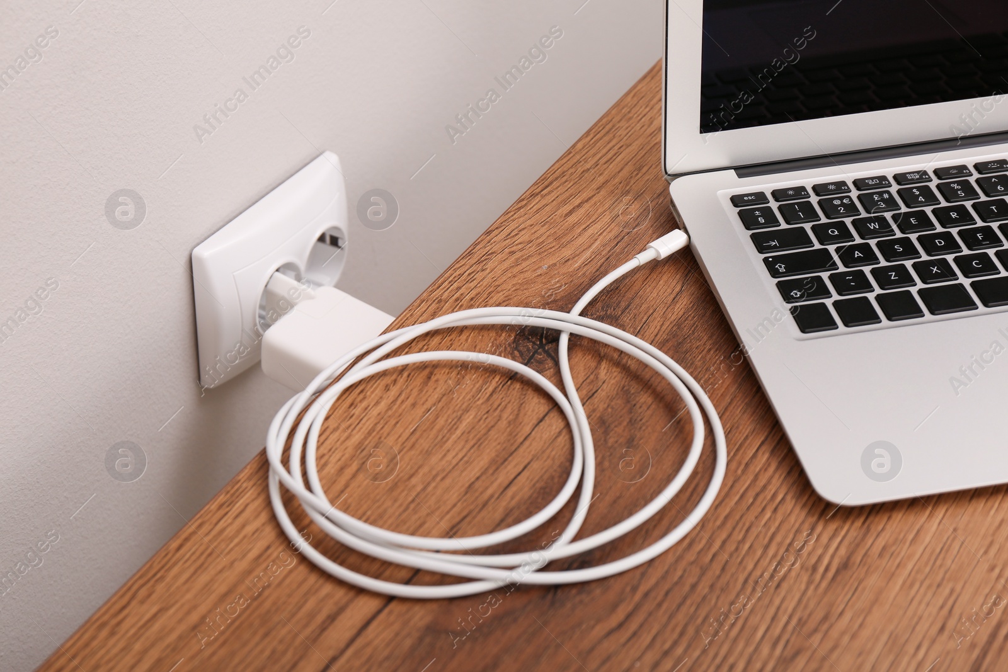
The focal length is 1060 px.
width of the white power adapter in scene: 57 mm.
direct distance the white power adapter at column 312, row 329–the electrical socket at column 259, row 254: 50 mm.
